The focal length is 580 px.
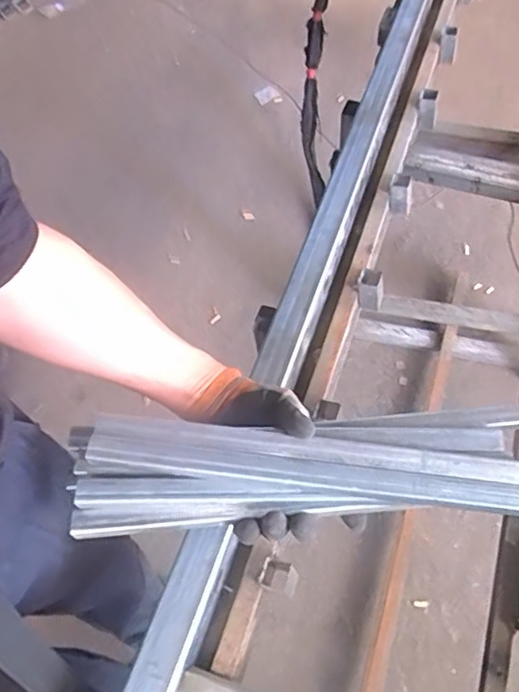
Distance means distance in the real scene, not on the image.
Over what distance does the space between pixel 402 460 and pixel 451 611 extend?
3.278 ft

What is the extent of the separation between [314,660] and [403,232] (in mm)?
1198

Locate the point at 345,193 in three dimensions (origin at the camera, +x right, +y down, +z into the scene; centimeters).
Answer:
(11.1, -19.7, 72.6)

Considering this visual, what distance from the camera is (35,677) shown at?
0.516 metres

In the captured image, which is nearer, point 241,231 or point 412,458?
point 412,458

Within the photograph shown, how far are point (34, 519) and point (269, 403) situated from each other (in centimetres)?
23.1

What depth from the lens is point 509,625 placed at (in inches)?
20.48

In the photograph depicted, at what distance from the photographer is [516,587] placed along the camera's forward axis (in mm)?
532

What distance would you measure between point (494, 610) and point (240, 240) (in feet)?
4.885

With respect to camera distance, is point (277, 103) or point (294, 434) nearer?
point (294, 434)

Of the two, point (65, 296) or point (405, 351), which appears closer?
point (65, 296)

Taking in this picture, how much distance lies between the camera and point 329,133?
208.2 cm

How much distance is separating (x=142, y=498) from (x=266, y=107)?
203.4 centimetres

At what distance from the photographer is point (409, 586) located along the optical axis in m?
1.297

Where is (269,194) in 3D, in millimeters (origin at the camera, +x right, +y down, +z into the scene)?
(37, -520, 1956)

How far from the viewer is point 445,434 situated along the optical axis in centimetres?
49.4

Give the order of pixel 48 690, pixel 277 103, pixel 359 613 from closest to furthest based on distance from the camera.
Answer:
pixel 48 690 < pixel 359 613 < pixel 277 103

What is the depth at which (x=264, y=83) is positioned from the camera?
227.1cm

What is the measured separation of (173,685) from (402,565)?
3.086ft

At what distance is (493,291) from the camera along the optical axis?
1712 mm

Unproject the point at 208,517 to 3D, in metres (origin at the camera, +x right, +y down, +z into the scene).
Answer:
(-0.040, 0.140, 0.492)

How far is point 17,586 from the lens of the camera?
1.768 feet

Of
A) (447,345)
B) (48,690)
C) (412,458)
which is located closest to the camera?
(412,458)
